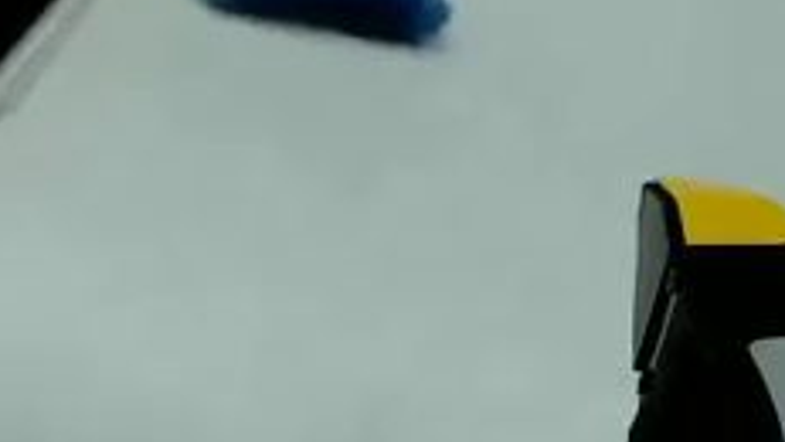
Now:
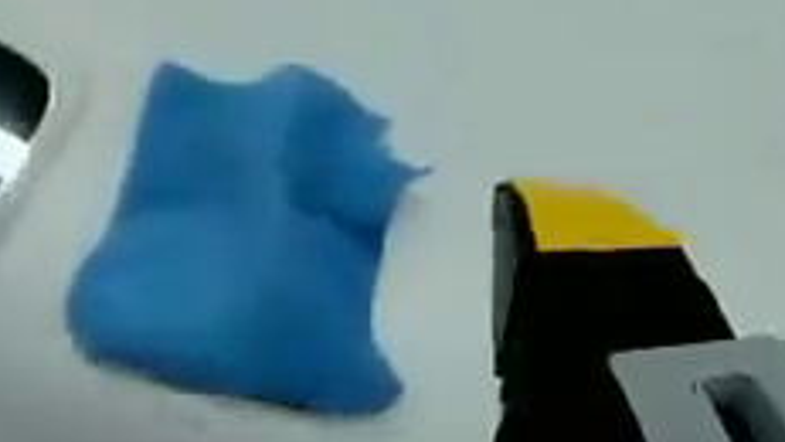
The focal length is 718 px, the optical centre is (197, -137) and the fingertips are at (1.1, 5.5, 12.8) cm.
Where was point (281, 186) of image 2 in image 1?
out of view
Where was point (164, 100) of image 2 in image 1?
out of view
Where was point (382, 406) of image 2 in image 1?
[443, 15]
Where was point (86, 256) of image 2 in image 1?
out of view
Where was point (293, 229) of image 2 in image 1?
out of view
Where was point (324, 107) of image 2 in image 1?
out of view
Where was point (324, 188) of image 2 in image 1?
out of view
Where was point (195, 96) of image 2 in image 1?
out of view
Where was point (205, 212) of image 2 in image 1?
out of view
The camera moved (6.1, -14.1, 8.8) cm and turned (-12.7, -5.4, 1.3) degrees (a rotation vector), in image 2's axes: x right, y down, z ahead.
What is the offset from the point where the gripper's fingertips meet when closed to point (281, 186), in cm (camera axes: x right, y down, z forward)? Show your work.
In image 1: out of view, so can't triangulate
Estimated depth: about 17.3 cm
Right of the camera: about 2.2 cm
Down from the camera: about 8.4 cm
Offset = (right, down, depth) - fingertips = (2.2, 8.4, 17.3) - (1.1, 5.5, 12.8) = (1.1, 2.9, 4.5) cm
Between the fingers? no
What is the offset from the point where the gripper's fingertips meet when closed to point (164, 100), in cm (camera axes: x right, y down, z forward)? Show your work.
In image 1: out of view, so can't triangulate
Estimated depth: about 20.5 cm
Right of the camera: about -1.0 cm
Down from the camera: about 7.0 cm
Offset = (right, down, depth) - fingertips = (-1.0, 7.0, 20.5) - (1.1, 5.5, 12.8) = (-2.1, 1.5, 7.7) cm
Between the fingers? no
